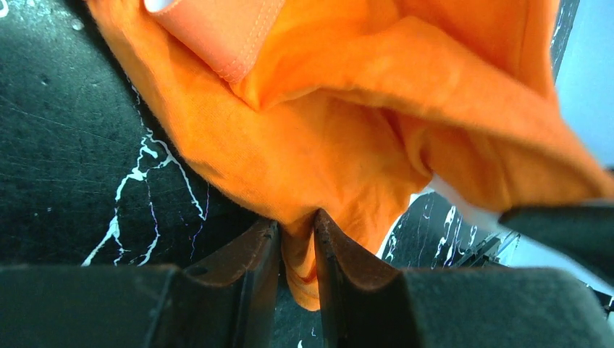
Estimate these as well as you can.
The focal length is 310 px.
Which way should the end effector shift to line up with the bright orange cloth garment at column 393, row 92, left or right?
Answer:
Pretty sure it's right.
